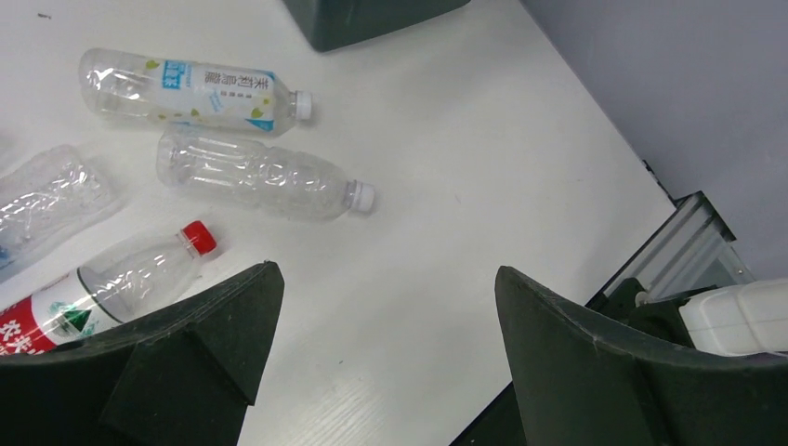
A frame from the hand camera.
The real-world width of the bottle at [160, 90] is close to 5.8 centimetres.
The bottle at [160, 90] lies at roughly 38.1 centimetres from the camera.
